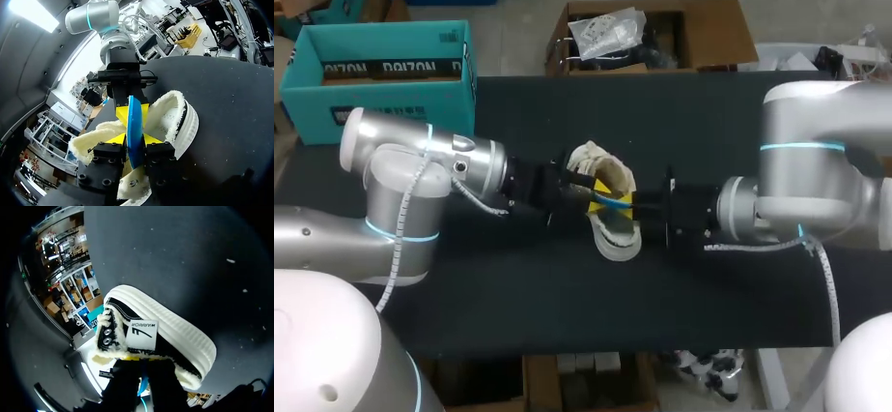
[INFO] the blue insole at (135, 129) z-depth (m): 0.1
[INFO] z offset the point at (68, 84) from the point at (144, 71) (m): 3.5
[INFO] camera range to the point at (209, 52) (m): 1.1
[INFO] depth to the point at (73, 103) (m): 4.1
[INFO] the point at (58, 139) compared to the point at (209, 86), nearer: point at (209, 86)
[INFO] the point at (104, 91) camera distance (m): 1.4
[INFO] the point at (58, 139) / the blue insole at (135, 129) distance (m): 3.5
